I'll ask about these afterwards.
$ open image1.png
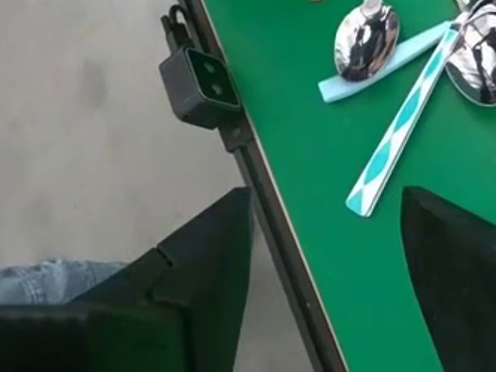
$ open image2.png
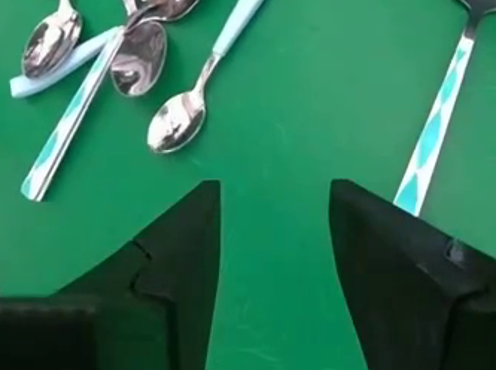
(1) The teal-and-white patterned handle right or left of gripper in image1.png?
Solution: right
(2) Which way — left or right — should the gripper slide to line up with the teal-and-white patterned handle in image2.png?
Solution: left
